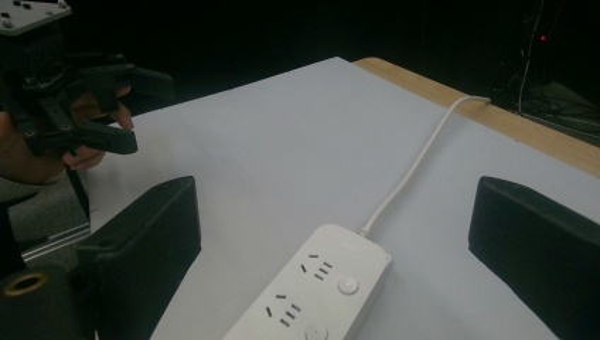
Checking: how far is point (412, 252) from my camera right now?
A) 53.6 centimeters
B) 28.6 centimeters
C) 8.1 centimeters
D) 15.2 centimeters
Answer: B
Checking: how far is point (546, 220) from my camera right now?
A) 6.8 centimeters
B) 9.7 centimeters
Answer: A
Checking: how far is point (387, 108) from my camera right now?
A) 49.1 centimeters
B) 87.4 centimeters
Answer: A
Checking: how far is point (210, 160) from my camera right now?
A) 19.0 centimeters
B) 41.6 centimeters
C) 199.1 centimeters
D) 91.0 centimeters
Answer: B
